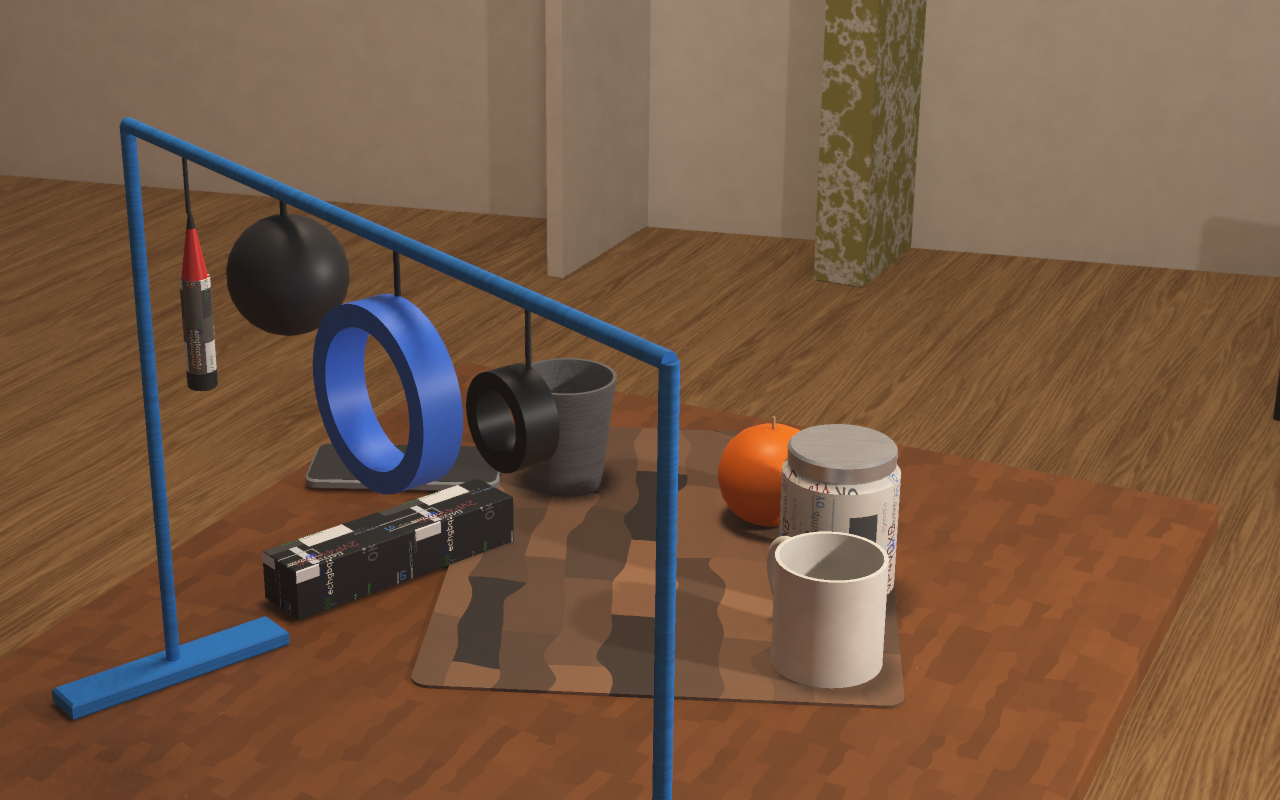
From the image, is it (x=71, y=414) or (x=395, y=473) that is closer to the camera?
(x=395, y=473)

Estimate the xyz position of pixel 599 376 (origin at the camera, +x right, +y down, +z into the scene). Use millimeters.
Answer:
(-33, -19, 1660)

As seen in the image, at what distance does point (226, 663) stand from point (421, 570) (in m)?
0.179

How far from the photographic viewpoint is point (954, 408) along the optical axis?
12.086ft

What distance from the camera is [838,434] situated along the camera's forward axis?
1.478 metres

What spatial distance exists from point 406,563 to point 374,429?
42.8 cm

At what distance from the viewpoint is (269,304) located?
110.1 centimetres

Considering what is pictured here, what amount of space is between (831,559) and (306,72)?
3521mm

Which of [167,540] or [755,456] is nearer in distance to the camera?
[167,540]

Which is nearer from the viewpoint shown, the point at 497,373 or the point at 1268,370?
the point at 497,373

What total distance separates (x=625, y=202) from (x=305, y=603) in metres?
3.141

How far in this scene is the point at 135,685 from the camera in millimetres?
1348

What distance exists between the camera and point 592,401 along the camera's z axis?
1.607 meters

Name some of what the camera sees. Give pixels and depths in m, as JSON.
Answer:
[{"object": "ball", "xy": [287, 274], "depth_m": 1.096}, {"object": "box", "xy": [387, 548], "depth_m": 1.484}]

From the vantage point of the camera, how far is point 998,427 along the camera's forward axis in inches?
141.94

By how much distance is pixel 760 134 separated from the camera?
4.521 metres

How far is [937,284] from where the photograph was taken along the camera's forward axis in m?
4.311

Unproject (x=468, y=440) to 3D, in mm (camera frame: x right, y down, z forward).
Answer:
(-146, 34, 1752)
